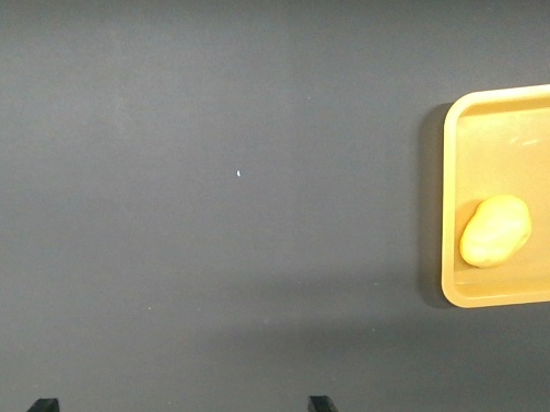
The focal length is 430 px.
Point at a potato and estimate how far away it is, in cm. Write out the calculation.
Position in the image: (495, 230)
Opposite edges: (475, 267), (518, 198)
Span in the image = √((518 − 475)² + (267 − 198)²) = 81 px
True span ≈ 9.4 cm
Depth = focal length × true span ÷ span in the image = 430 × 9.4 ÷ 81 = 49.9 cm
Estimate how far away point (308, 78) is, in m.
0.51
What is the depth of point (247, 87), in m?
0.52
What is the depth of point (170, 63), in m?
0.51
